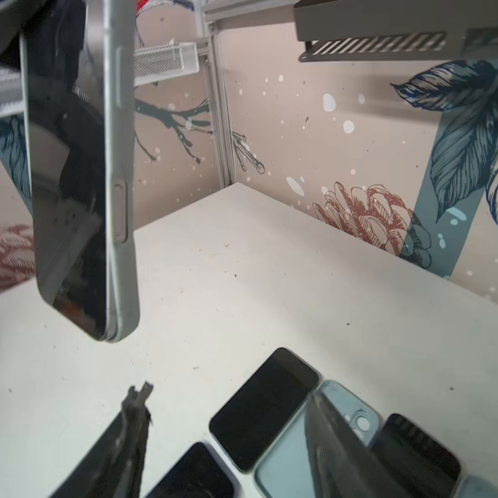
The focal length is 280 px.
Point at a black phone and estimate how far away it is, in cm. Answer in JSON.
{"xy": [247, 424], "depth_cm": 34.2}
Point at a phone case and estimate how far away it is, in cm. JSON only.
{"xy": [283, 478], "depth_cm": 30.2}
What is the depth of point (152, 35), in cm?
65.6
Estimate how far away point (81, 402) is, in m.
0.40
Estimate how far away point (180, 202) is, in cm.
87.8
